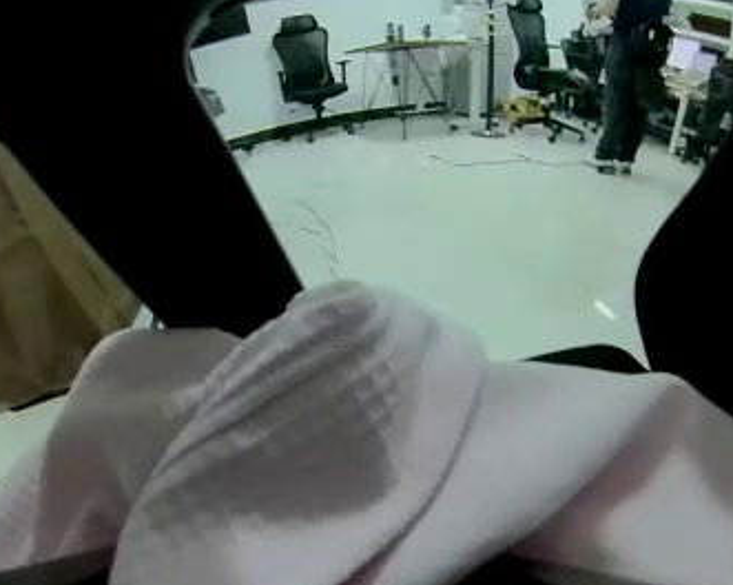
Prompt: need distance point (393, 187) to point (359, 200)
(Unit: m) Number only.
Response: 0.23

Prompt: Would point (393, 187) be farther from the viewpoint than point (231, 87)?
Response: No

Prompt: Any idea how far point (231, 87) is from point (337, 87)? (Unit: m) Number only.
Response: 1.01

